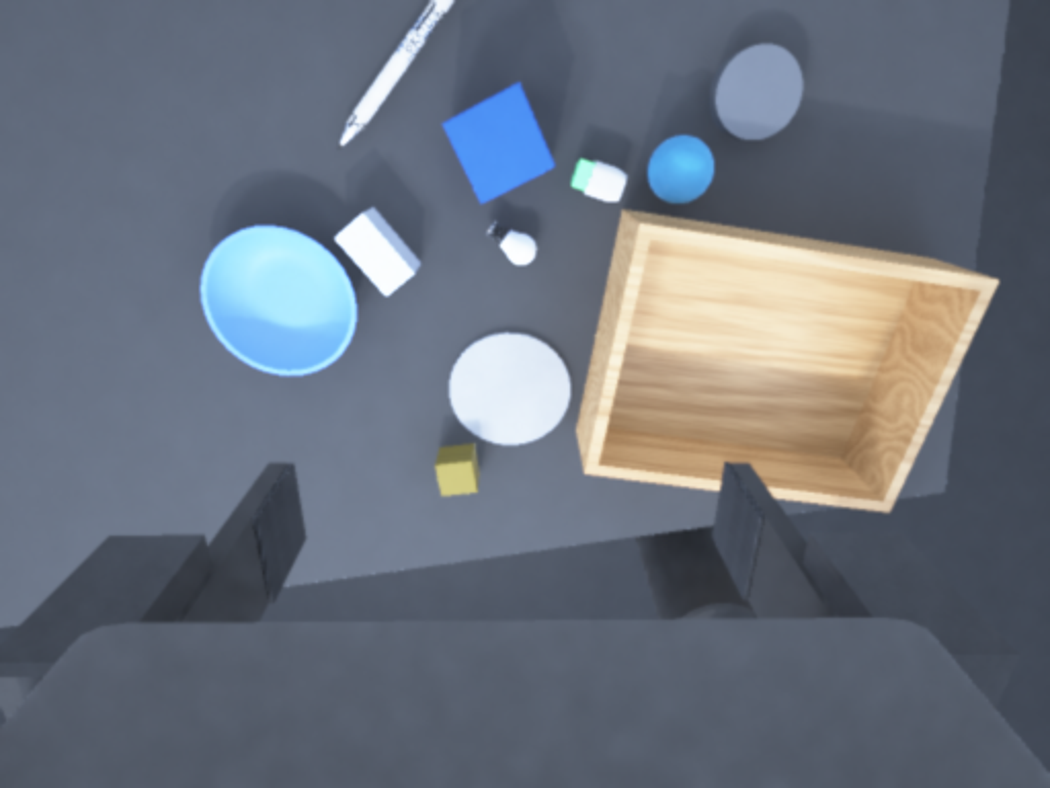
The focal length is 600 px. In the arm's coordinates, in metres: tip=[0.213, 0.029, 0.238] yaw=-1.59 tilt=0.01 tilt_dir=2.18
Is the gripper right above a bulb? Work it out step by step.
Bulb: at (513, 243)
Going straight down, the gripper lands at: (516, 244)
Error right in the picture ≈ -0.002 m
Error up in the picture ≈ 0.000 m
Picture right, in the arm's axes = (cos(yaw), sin(yaw)) = (cos(-1.59), sin(-1.59)) = (-0.019, -1.000)
Picture up, in the arm's axes = (-sin(yaw), cos(yaw)) = (1.000, -0.019)
Move = error right × picture right + error up × picture up = -0.002 × (-0.019, -1.000) + 0.000 × (1.000, -0.019) = (0.000, 0.002) m
Goal = tip + move = (0.213, 0.029) + (0.000, 0.002) = (0.213, 0.031) m
Length of the move = √(0.000² + 0.002²) = 0.002 m
Lined up (within 0.02 m)? 0.002 < 0.02, so yes
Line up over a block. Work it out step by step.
Block: at (499, 142)
Going straight down, the gripper lands at: (516, 244)
Error right in the picture ≈ -0.010 m
Error up in the picture ≈ 0.062 m
Picture right, in the arm's axes = (cos(yaw), sin(yaw)) = (cos(-1.59), sin(-1.59)) = (-0.019, -1.000)
Picture up, in the arm's axes = (-sin(yaw), cos(yaw)) = (1.000, -0.019)
Move = error right × picture right + error up × picture up = -0.010 × (-0.019, -1.000) + 0.062 × (1.000, -0.019) = (0.062, 0.009) m
Goal = tip + move = (0.213, 0.029) + (0.062, 0.009) = (0.275, 0.038) m
Length of the move = √(0.062² + 0.009²) = 0.063 m
Lined up before the move (within 0.02 m)? 0.063 ≥ 0.02, so no
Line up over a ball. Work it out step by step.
Ball: at (681, 169)
Going straight down, the gripper lands at: (516, 244)
Error right in the picture ≈ 0.098 m
Error up in the picture ≈ 0.049 m
Picture right, in the arm's axes = (cos(yaw), sin(yaw)) = (cos(-1.59), sin(-1.59)) = (-0.019, -1.000)
Picture up, in the arm's axes = (-sin(yaw), cos(yaw)) = (1.000, -0.019)
Move = error right × picture right + error up × picture up = 0.098 × (-0.019, -1.000) + 0.049 × (1.000, -0.019) = (0.047, -0.099) m
Goal = tip + move = (0.213, 0.029) + (0.047, -0.099) = (0.260, -0.070) m
Length of the move = √(0.047² + (-0.099)²) = 0.110 m
Lined up before the move (within 0.02 m)? 0.110 ≥ 0.02, so no
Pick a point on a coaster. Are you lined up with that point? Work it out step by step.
Coaster: at (509, 388)
Going straight down, the gripper lands at: (516, 244)
Error right in the picture ≈ -0.005 m
Error up in the picture ≈ -0.110 m
Picture right, in the arm's axes = (cos(yaw), sin(yaw)) = (cos(-1.59), sin(-1.59)) = (-0.019, -1.000)
Picture up, in the arm's axes = (-sin(yaw), cos(yaw)) = (1.000, -0.019)
Move = error right × picture right + error up × picture up = -0.005 × (-0.019, -1.000) + (-0.110) × (1.000, -0.019) = (-0.110, 0.007) m
Goal = tip + move = (0.213, 0.029) + (-0.110, 0.007) = (0.103, 0.036) m
Length of the move = √((-0.110)² + 0.007²) = 0.110 m
Lined up (within 0.02 m)? 0.110 ≥ 0.02, so no
